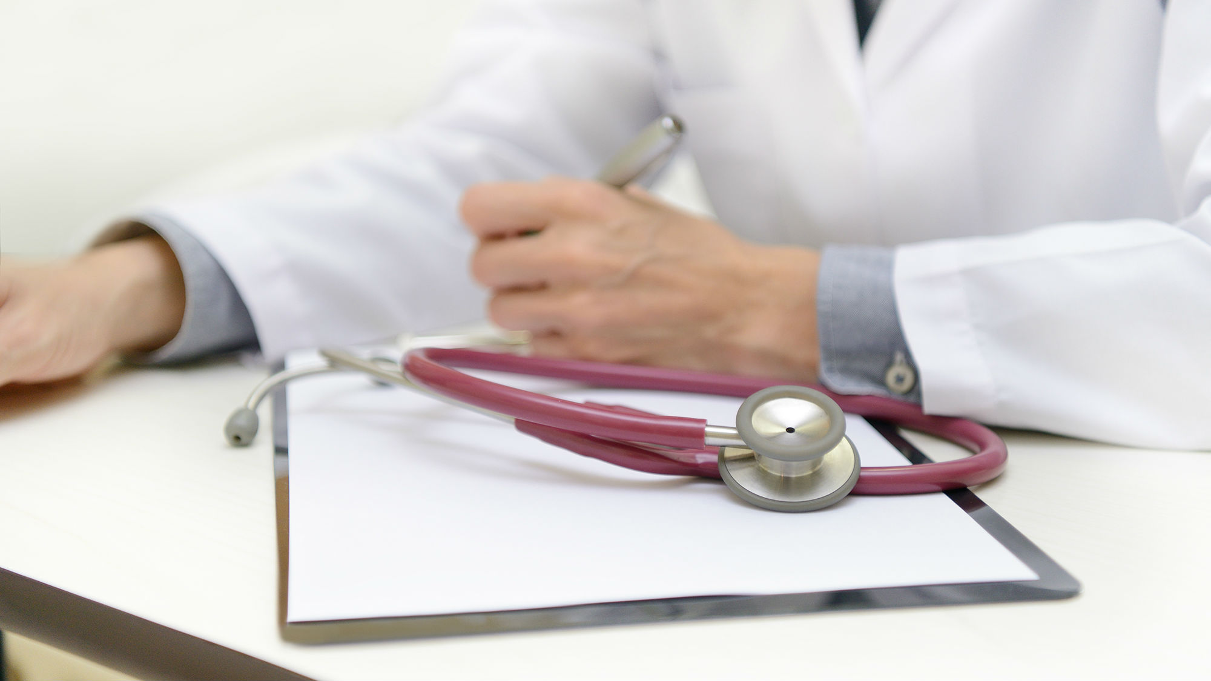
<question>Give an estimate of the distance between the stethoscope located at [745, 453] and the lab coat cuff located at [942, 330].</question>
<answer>Around 4.9 inches</answer>
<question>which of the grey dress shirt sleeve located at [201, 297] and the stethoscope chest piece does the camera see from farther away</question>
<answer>The grey dress shirt sleeve</answer>
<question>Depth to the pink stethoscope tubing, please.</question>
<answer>Around 13.4 inches</answer>
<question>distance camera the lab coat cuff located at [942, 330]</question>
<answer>Around 17.0 inches</answer>
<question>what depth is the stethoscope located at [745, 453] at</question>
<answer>Around 14.0 inches</answer>
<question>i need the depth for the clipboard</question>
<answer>Around 11.3 inches</answer>
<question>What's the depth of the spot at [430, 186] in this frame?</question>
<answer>Around 24.9 inches</answer>
